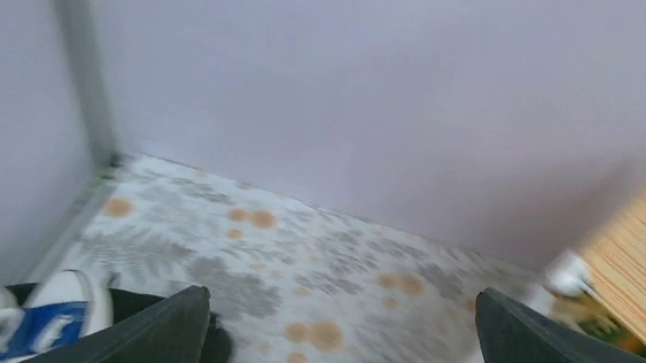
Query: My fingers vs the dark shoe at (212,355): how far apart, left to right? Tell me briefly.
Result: Best guess: 5.9 inches left.
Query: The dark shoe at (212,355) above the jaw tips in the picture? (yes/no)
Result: No.
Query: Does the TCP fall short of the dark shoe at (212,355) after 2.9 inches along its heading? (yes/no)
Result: Yes
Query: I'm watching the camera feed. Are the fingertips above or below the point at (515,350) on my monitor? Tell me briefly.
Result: In the image, the fingertips are above the point at (515,350).
